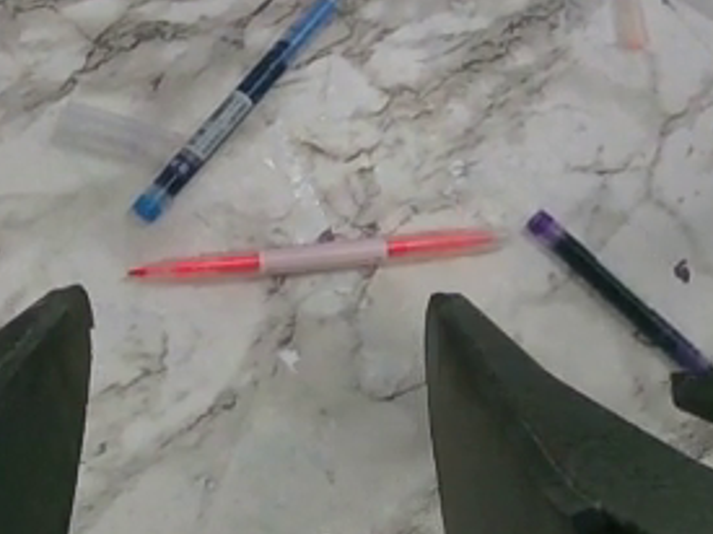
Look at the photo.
How far back from pixel (6, 519) is pixel (416, 141) along the optical axis?

It's 11.4in farther away.

closest to cam between pixel (60, 462) and pixel (636, 454)?

The closer one is pixel (636, 454).

How far is pixel (416, 141) located from pixel (304, 265)?

I get 2.8in.

